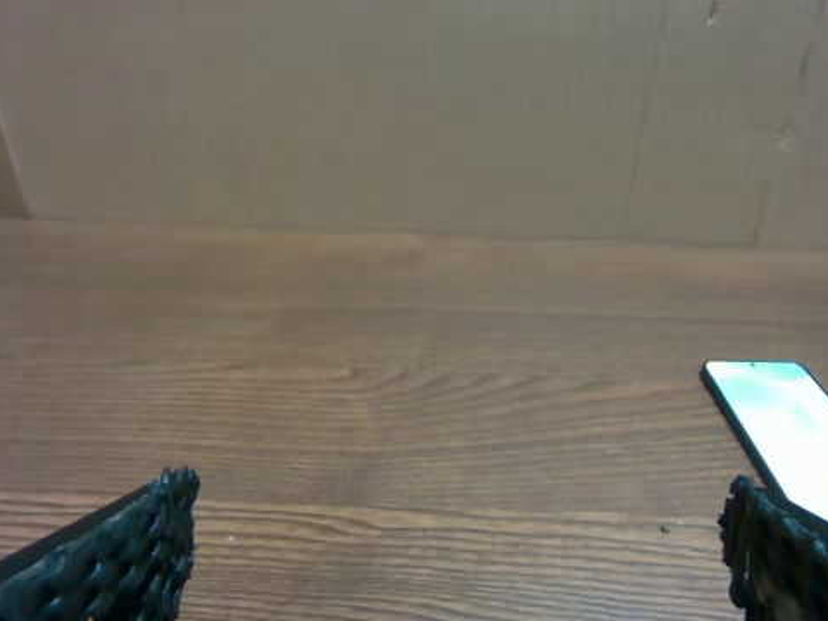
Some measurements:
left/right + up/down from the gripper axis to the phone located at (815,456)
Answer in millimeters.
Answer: 208mm to the right, then 150mm down
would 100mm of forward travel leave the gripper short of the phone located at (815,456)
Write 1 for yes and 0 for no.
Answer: 1
